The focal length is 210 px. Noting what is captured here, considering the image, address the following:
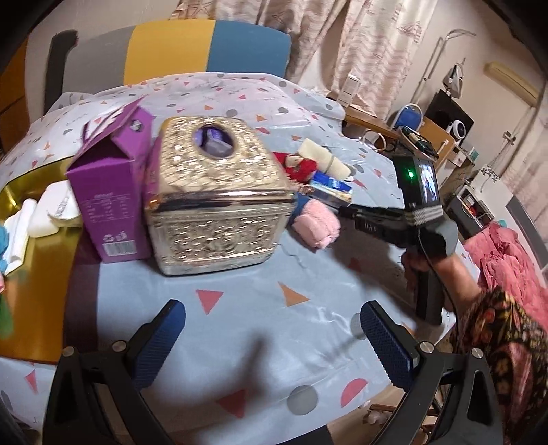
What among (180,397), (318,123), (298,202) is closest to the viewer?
(180,397)

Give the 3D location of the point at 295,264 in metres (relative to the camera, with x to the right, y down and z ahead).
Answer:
(0.028, 0.029, 0.244)

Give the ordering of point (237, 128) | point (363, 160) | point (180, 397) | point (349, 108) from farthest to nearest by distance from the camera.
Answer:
point (349, 108) → point (363, 160) → point (237, 128) → point (180, 397)

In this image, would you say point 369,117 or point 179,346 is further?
point 369,117

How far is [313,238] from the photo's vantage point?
25.8cm

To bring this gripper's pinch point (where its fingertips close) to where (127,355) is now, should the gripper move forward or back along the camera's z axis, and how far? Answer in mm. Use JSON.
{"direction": "back", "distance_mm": 72}

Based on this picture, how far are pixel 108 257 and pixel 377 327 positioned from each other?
238 mm

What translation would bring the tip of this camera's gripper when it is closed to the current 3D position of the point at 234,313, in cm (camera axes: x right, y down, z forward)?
(-3.6, 3.6, 5.7)

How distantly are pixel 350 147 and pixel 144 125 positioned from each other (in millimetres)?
580

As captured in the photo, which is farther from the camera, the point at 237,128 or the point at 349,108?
the point at 349,108

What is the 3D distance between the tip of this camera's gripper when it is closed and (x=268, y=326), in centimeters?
7.4

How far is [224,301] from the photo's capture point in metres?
0.193

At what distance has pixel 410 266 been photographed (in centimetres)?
22.7

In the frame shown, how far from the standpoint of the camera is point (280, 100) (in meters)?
0.539

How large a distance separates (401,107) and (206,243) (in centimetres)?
211.4

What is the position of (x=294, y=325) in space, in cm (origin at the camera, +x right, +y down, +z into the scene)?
(2.2, 8.5, 19.4)

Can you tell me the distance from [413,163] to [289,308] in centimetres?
20.4

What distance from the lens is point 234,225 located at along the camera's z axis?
164 millimetres

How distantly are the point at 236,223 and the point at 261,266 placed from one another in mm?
81

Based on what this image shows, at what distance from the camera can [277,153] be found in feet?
1.175

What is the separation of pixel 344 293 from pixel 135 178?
0.241 meters

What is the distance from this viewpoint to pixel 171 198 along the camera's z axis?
0.425 ft

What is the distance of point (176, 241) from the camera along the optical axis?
15.5 cm

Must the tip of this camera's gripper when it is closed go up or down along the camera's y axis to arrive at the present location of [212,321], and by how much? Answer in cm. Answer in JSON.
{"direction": "down", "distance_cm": 4.1}

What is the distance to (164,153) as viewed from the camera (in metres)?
0.151

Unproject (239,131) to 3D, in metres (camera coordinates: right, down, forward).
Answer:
(-0.035, -0.119, 0.209)

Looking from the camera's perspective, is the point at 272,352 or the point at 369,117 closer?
the point at 272,352
